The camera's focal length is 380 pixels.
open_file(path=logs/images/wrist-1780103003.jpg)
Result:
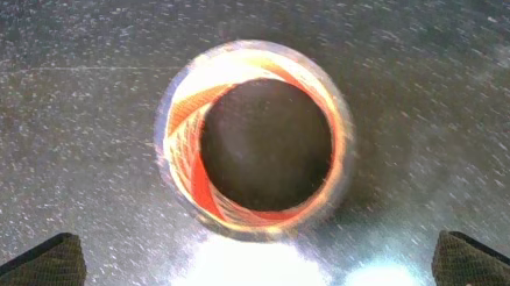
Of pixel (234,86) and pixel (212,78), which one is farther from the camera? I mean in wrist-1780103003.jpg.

pixel (234,86)

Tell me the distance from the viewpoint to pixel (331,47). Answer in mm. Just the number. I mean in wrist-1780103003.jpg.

215

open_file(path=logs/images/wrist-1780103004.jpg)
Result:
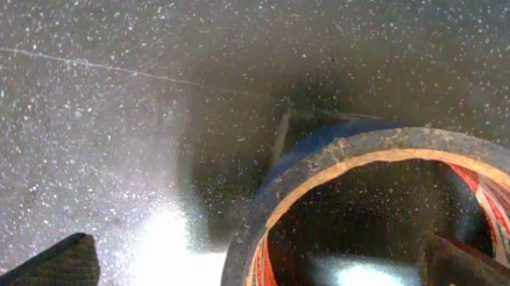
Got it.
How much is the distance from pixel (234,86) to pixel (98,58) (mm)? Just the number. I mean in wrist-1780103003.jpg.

93

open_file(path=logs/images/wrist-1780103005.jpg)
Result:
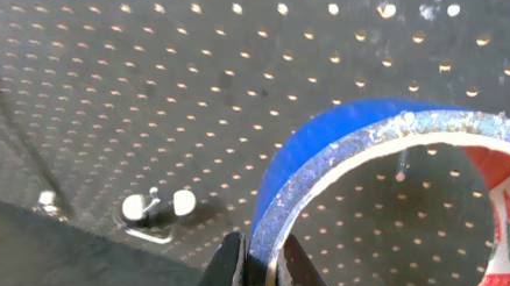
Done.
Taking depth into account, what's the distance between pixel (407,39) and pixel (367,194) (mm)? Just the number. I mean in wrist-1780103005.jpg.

107

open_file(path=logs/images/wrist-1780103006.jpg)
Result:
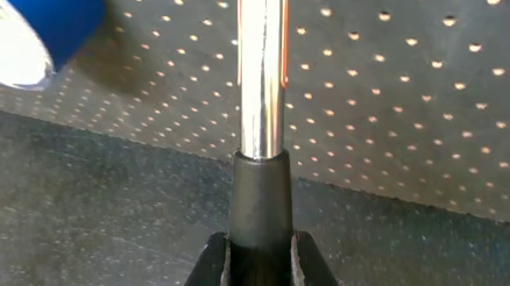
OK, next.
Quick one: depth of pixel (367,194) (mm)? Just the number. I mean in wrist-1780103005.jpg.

248

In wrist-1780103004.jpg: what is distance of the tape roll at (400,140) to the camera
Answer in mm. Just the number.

80

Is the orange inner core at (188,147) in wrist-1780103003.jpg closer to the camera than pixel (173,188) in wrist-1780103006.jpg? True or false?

True.

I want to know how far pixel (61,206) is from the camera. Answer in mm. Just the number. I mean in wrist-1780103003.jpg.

237

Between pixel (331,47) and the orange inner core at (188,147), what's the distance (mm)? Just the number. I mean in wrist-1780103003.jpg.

97

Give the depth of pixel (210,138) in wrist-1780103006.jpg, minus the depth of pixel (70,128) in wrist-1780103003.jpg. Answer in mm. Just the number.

85

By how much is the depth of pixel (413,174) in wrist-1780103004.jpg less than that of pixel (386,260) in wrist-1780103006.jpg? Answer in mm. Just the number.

155

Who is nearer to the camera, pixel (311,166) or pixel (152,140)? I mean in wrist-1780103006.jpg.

pixel (311,166)

